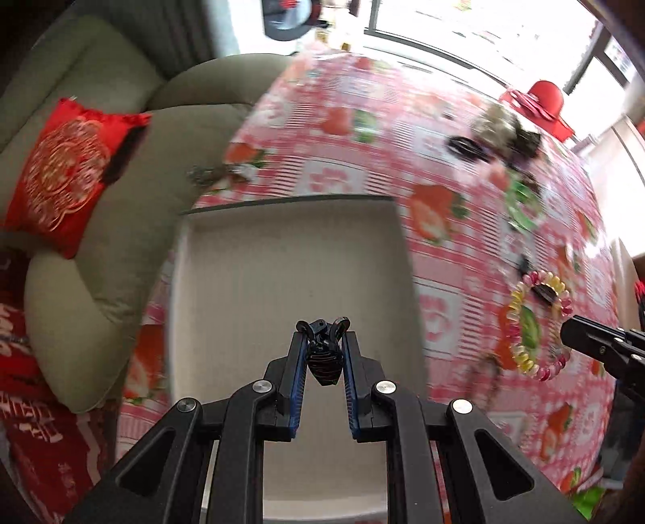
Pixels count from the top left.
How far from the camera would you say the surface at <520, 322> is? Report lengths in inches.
8.8in
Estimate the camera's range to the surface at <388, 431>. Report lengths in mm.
67mm
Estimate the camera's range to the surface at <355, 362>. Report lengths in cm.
9.5cm
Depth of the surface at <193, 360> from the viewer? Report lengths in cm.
19.9cm
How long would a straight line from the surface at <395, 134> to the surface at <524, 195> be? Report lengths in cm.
22.8cm
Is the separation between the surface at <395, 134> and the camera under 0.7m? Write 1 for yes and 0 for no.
1
